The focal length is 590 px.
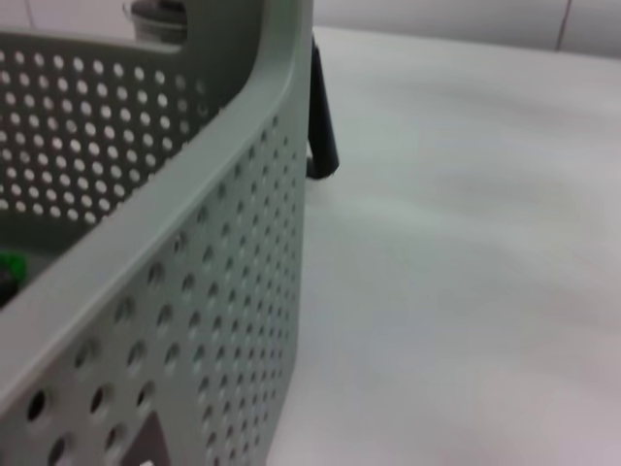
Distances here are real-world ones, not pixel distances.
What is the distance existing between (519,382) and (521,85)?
39.8 centimetres

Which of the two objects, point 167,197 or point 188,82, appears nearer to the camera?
point 167,197

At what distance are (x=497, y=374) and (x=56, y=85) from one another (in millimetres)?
239

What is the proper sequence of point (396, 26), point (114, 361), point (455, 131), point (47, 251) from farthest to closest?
point (396, 26) → point (455, 131) → point (47, 251) → point (114, 361)

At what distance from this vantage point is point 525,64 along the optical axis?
0.634 meters

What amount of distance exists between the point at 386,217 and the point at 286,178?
8.05 inches

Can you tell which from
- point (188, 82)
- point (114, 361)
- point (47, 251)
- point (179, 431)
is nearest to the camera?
point (114, 361)

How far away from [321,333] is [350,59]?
1.391 feet

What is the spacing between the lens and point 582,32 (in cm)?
68.5

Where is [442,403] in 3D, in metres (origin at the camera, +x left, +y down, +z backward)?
(-0.060, 0.072, -0.257)

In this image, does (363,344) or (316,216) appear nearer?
(363,344)

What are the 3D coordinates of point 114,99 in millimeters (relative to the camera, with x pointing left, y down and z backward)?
(84, -61, -264)

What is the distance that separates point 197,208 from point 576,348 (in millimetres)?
236

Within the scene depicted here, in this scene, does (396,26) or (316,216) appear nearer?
(316,216)

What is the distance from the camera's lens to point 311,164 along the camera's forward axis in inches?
15.01

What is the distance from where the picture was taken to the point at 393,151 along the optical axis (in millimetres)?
460

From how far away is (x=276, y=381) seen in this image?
8.72 inches

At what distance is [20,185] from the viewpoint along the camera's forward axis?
30.4 centimetres

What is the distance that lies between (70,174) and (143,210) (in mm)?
221

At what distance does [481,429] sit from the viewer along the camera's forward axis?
0.247 m

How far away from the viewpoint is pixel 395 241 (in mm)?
360

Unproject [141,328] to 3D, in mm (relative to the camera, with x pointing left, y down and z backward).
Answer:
(29, 16, -104)

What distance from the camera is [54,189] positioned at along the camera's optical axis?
30.1 centimetres
